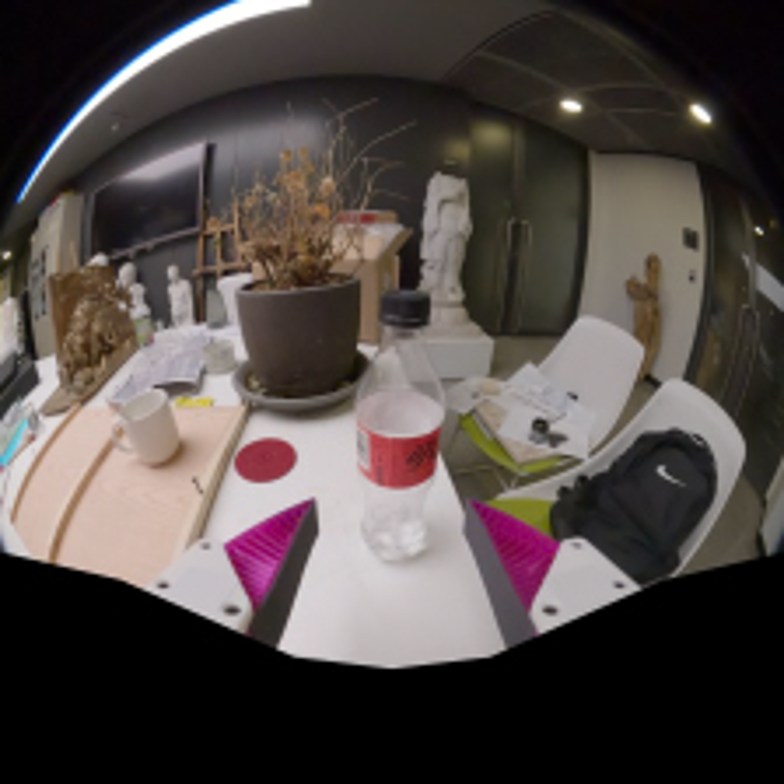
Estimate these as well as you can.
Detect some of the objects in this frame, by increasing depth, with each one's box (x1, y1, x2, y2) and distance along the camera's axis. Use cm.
clear plastic bottle: [357, 290, 444, 560], 18.8 cm
white mug: [112, 388, 178, 466], 30.7 cm
red round coaster: [234, 438, 298, 483], 38.6 cm
white chair: [448, 315, 644, 490], 91.6 cm
white statue: [420, 172, 480, 332], 188.3 cm
white statue: [168, 266, 196, 329], 189.9 cm

